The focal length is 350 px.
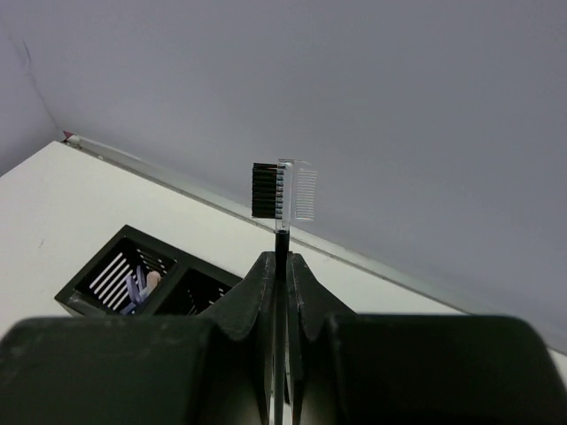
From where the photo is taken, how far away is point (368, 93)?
364 millimetres

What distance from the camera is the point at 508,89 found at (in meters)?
0.301

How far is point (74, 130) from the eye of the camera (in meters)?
0.731

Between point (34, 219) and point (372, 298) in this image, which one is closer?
point (372, 298)

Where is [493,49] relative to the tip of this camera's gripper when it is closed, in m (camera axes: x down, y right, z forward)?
(-0.155, 0.177, 0.136)

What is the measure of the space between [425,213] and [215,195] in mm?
358

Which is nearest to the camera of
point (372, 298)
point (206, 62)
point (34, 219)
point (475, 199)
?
point (475, 199)

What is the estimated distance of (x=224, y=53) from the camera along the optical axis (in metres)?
0.415

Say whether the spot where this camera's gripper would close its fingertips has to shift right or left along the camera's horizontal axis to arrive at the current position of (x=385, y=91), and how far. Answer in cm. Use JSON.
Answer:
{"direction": "right", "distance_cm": 10.7}

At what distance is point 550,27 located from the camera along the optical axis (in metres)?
0.260

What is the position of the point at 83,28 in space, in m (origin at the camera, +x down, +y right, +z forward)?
(-0.265, -0.286, 0.500)

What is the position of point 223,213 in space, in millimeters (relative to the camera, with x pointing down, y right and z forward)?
(5, -96, 595)

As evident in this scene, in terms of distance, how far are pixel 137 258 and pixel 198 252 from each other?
0.132 m

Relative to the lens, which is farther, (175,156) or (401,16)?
(175,156)

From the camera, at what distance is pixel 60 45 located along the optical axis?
21.78 inches

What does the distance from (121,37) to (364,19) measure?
342mm

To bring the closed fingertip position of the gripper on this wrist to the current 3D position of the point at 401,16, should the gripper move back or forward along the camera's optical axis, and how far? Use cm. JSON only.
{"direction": "forward", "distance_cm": 15.1}

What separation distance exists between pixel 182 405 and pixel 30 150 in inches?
33.36

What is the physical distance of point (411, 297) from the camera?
0.501m

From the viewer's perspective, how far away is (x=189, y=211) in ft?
1.959

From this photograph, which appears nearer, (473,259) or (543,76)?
(543,76)

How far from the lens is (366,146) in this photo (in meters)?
0.412

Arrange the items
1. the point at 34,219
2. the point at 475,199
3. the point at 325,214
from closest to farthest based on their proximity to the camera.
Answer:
the point at 475,199 < the point at 325,214 < the point at 34,219

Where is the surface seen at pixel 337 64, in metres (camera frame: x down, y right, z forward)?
(-0.152, 0.059, 0.358)

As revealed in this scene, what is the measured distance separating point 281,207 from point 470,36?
0.261 m

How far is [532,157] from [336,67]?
0.690 ft

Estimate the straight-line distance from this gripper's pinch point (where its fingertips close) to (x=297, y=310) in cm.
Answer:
6.1
